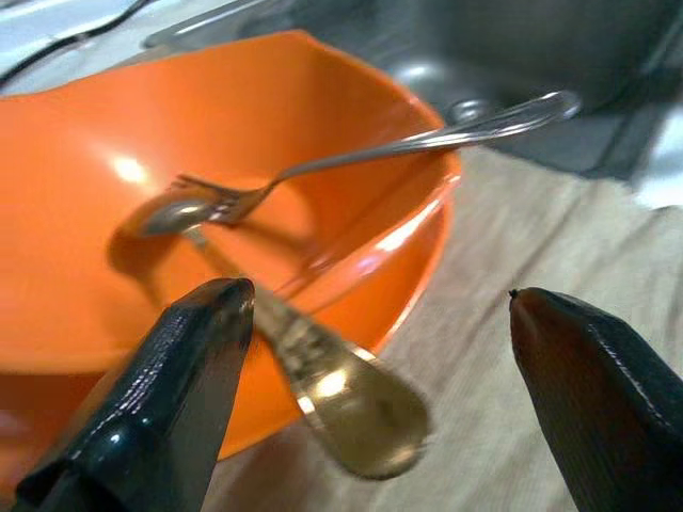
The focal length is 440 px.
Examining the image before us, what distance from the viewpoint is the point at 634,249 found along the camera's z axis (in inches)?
8.41

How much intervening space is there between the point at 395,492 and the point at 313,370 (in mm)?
69

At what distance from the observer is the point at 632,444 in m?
0.061

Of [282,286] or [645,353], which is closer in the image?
[645,353]

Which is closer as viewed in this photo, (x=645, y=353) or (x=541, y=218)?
(x=645, y=353)

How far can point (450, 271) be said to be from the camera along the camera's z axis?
0.204 meters

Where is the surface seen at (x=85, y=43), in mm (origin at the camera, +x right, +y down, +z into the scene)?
(-240, -200, 396)

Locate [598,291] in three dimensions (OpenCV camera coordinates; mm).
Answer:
(116, 16, 196)

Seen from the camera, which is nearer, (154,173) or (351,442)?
(351,442)

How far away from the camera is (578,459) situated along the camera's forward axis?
0.074m

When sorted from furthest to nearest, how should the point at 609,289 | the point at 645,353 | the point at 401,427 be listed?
1. the point at 609,289
2. the point at 401,427
3. the point at 645,353

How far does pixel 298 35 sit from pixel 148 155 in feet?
0.324

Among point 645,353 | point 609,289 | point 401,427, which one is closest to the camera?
point 645,353

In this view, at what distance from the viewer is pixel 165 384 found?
6.2 centimetres

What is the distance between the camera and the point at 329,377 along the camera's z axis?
10.0 centimetres

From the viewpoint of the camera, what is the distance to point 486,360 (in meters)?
0.173

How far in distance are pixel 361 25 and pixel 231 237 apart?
1.454 feet

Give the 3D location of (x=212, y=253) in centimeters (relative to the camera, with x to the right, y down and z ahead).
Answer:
(-6.1, -0.2, 20.1)

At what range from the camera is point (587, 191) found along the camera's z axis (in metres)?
0.241

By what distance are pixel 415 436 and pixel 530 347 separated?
3.2cm

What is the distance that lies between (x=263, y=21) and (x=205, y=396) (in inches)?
19.25

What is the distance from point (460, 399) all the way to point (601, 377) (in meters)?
0.101

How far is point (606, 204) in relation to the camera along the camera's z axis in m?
0.236
